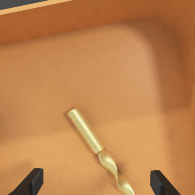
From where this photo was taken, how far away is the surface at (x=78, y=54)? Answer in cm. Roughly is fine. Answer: Close to 14 centimeters.
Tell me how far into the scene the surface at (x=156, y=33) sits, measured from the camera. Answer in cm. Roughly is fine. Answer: Maybe 14 centimeters.
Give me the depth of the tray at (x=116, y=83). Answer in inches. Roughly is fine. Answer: Estimated at 6 inches.
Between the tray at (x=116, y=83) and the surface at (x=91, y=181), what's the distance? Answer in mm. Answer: It comes to 95 millimeters.
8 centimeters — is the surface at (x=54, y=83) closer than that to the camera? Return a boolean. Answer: False
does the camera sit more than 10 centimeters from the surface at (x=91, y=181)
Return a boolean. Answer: True
